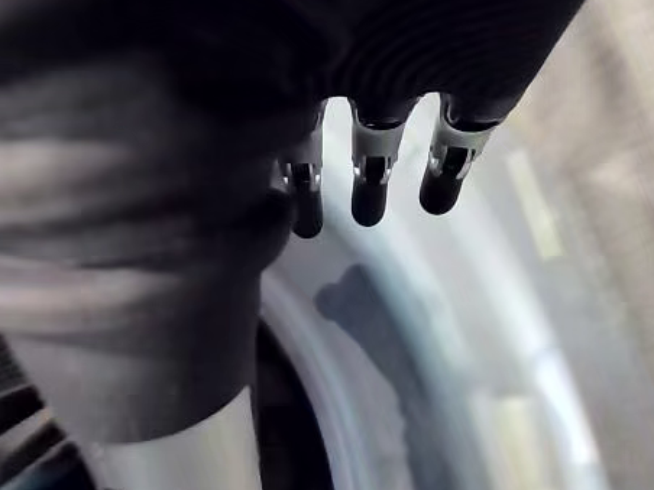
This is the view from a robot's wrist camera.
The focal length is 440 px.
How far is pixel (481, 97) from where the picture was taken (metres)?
0.086 m
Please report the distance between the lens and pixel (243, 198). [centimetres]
6.2 cm
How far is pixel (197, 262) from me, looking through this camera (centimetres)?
6.2 cm
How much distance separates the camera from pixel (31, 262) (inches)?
2.2 in
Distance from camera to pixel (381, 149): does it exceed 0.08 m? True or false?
true
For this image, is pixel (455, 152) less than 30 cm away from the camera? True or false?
true
